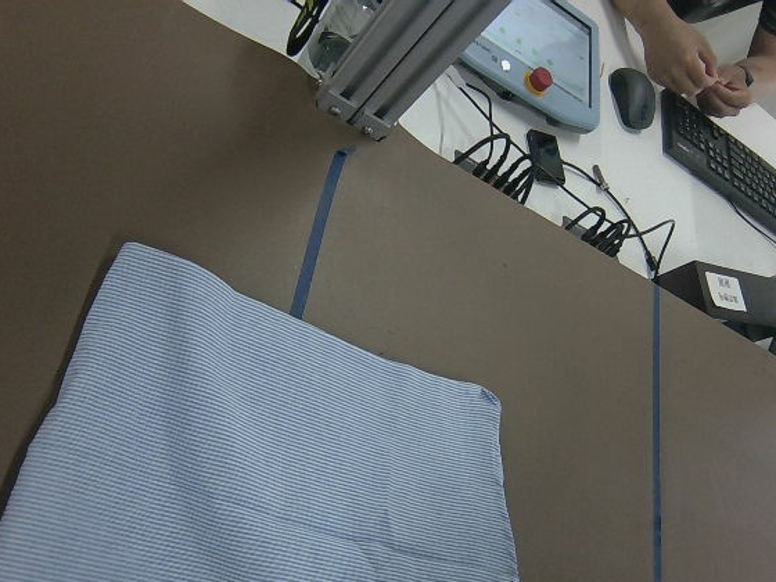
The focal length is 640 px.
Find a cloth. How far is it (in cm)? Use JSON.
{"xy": [245, 488], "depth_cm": 40.4}
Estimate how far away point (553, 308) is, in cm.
62.5
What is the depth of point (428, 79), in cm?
49.2
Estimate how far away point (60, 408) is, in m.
0.36
